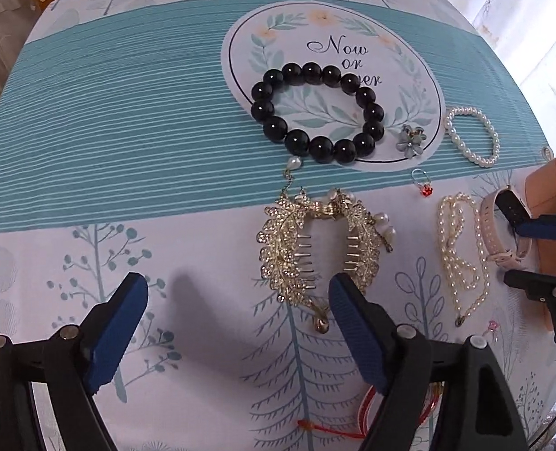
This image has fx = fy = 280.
Give me the depth of the surface at x=64, y=228. (Unit: cm) Answer: About 13.3 cm
what is distance of the surface at x=29, y=88 to the camera
(Unit: cm) Answer: About 15.1 cm
The surface at x=295, y=143 is how far from the camera? (Unit: cm) Answer: About 15.6 cm
